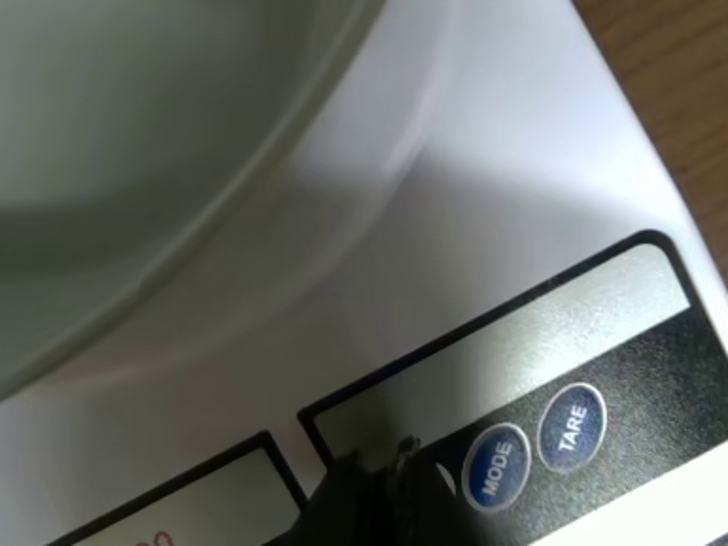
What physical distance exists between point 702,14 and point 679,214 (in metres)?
0.05

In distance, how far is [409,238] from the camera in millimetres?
102

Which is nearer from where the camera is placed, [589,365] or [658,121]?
[589,365]

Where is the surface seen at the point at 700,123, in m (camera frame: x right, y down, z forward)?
(0.068, -0.030, 0.122)

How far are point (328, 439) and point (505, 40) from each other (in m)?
0.07

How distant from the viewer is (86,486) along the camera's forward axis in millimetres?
104

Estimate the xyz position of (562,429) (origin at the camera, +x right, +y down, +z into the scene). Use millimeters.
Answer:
(34, 27, 102)

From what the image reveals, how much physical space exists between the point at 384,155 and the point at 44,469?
77 millimetres

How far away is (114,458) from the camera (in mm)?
104

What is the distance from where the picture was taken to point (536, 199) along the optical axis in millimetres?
101

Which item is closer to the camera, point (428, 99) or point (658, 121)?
point (428, 99)

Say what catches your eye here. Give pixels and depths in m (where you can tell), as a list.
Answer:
- MODE button [498,469]: 0.103 m
- scale [572,161]: 0.101 m
- TARE button [575,429]: 0.102 m
- bowl [23,161]

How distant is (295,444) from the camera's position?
4.05 inches

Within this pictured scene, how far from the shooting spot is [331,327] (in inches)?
4.03

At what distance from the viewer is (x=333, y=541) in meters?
0.07

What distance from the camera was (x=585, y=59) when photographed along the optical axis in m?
0.10
